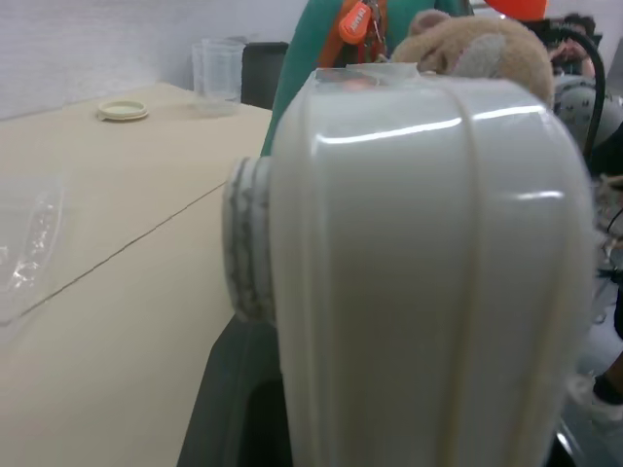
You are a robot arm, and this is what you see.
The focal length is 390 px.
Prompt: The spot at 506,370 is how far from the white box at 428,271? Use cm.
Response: 1.9 cm

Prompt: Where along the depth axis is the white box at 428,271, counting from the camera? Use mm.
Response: 52 mm

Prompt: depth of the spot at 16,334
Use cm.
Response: 27.9 cm

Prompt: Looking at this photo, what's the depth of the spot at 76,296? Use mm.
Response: 315 mm

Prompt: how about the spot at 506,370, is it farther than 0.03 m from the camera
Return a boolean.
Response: true

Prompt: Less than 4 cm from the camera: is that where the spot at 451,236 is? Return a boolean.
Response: false

